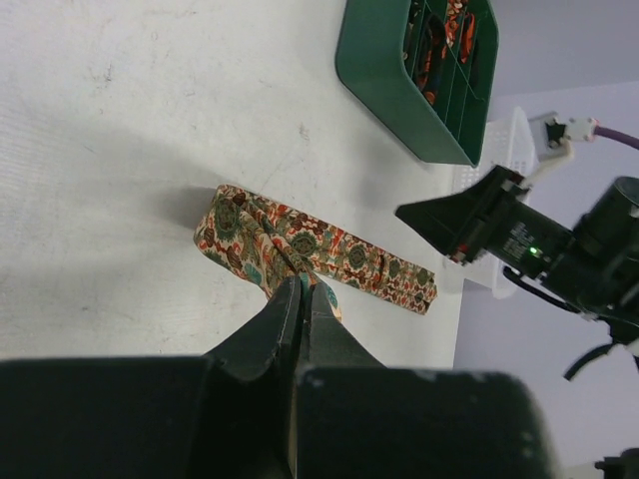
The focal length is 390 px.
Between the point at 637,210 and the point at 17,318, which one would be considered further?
the point at 637,210

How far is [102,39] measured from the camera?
237 mm

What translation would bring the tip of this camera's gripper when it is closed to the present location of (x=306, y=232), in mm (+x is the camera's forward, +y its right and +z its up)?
(243, -6, 29)

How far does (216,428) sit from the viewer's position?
0.137ft

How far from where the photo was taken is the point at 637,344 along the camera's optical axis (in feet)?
1.019

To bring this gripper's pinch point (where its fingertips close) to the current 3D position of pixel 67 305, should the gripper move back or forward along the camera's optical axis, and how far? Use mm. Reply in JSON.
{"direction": "forward", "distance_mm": 89}

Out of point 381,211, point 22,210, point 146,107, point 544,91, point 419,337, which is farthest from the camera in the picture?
point 544,91

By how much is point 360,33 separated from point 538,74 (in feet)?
1.944

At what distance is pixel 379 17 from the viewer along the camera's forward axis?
1.268ft

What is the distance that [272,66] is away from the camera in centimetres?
35.1

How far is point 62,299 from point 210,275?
10.9 cm

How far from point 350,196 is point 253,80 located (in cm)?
18.9

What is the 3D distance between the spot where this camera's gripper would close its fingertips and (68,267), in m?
0.171

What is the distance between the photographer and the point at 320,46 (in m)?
0.402

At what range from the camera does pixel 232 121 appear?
323mm

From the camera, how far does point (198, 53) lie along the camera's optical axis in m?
0.290

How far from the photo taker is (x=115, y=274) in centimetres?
26.0

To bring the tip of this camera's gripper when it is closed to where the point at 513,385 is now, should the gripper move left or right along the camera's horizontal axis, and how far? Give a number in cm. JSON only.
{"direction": "right", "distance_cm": 2.2}

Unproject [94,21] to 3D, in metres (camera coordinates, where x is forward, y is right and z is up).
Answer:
(0.233, -0.134, 0.133)

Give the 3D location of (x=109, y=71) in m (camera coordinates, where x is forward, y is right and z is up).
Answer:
(0.242, -0.130, 0.108)

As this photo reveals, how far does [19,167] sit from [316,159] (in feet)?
0.867

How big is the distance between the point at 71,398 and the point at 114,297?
0.258 m

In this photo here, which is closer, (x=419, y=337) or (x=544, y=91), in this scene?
(x=419, y=337)

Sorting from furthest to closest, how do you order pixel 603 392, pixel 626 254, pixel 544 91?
1. pixel 544 91
2. pixel 603 392
3. pixel 626 254

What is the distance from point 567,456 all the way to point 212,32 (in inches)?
38.58

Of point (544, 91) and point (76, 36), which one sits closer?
point (76, 36)

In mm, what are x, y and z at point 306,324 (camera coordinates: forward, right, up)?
(102, -3, -21)
